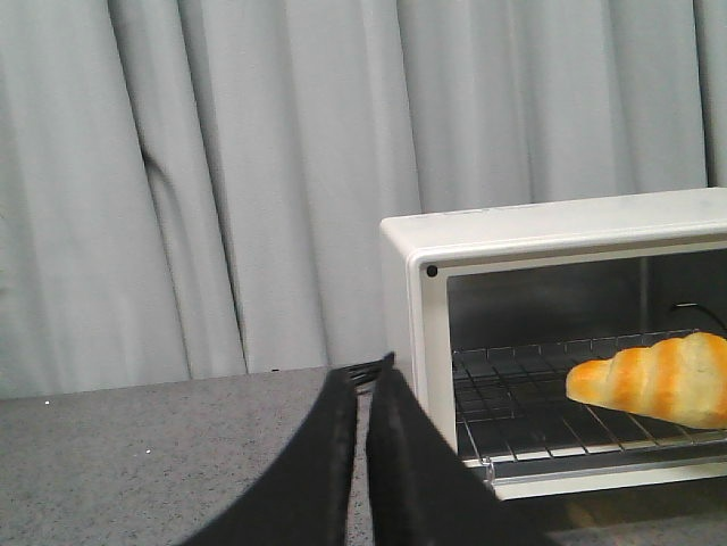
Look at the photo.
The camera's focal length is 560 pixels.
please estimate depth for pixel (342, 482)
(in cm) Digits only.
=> 7.3
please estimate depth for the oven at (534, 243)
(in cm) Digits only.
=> 36.6
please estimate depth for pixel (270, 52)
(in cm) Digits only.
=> 67.1
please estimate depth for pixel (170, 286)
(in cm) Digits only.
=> 71.6
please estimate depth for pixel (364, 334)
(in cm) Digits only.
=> 74.4
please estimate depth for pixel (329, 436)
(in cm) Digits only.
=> 8.3
